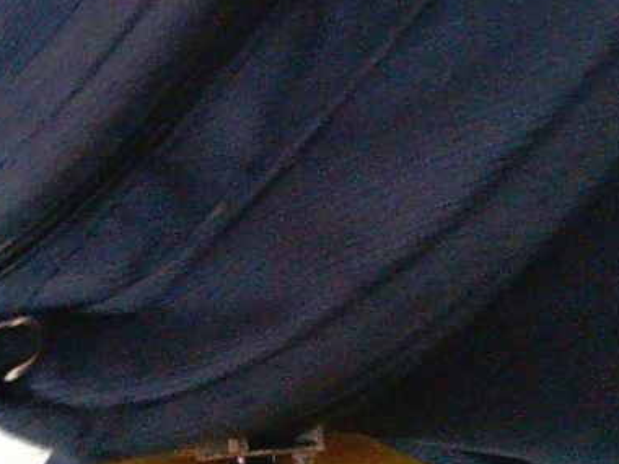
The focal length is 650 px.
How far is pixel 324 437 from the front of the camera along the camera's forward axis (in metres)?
0.08

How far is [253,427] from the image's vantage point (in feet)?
0.28

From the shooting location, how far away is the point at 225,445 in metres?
0.08

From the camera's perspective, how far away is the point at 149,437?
0.09 m

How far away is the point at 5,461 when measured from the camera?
24.2cm

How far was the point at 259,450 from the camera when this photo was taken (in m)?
0.08

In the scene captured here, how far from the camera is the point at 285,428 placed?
8.4cm
